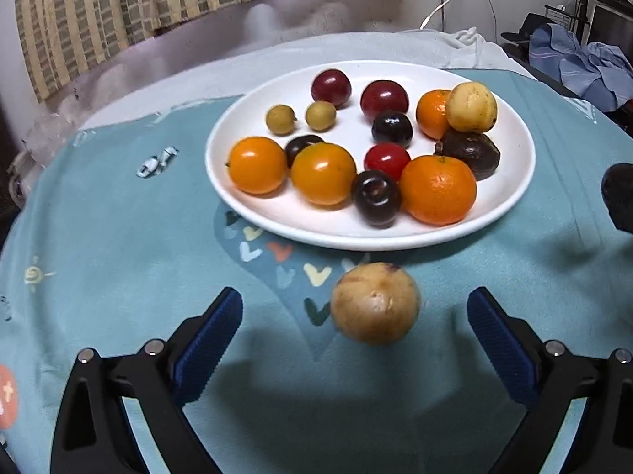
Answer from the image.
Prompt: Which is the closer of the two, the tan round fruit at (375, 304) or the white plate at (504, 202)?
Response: the tan round fruit

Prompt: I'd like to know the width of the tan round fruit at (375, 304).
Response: 0.040 meters

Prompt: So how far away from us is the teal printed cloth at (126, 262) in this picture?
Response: 0.154 meters

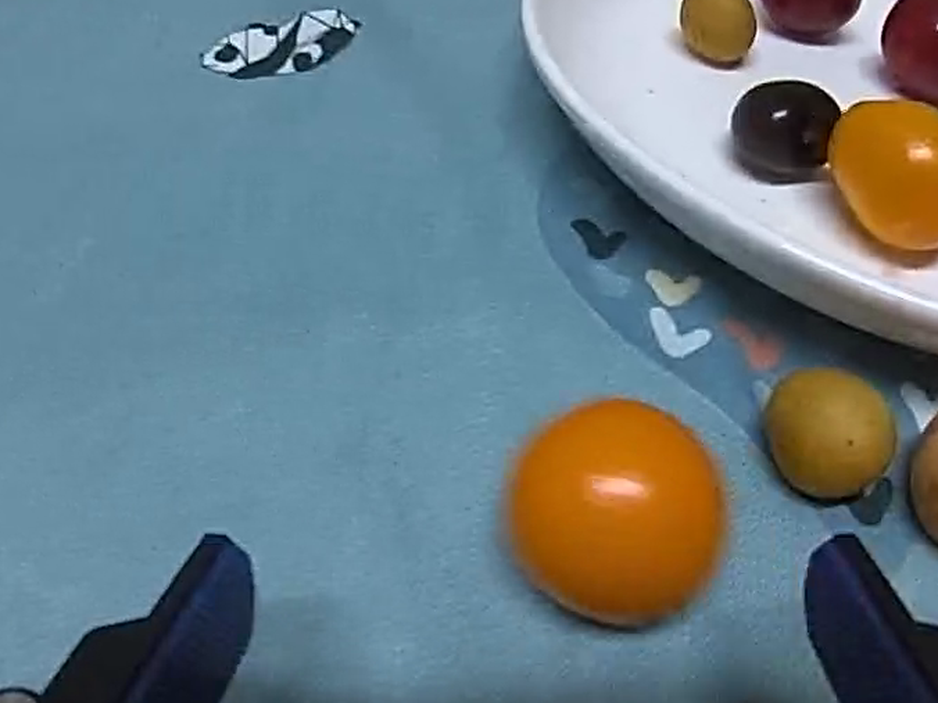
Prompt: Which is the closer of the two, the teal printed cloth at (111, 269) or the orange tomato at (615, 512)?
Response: the orange tomato

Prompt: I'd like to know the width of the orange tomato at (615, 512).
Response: 0.037 meters

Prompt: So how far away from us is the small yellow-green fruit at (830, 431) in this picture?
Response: 0.155 meters

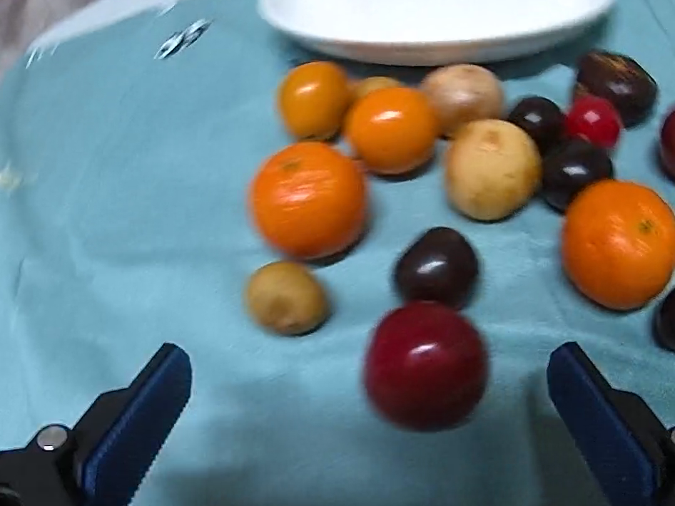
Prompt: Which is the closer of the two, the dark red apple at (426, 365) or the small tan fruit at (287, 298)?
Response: the dark red apple

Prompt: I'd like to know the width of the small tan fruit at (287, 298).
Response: 0.028 meters

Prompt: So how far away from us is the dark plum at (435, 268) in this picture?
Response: 0.143 meters

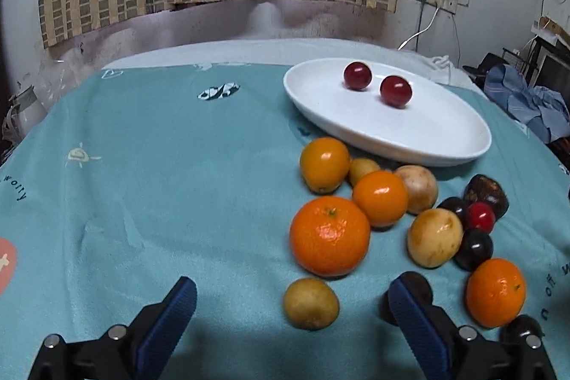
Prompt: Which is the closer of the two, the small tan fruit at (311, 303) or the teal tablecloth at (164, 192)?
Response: the small tan fruit

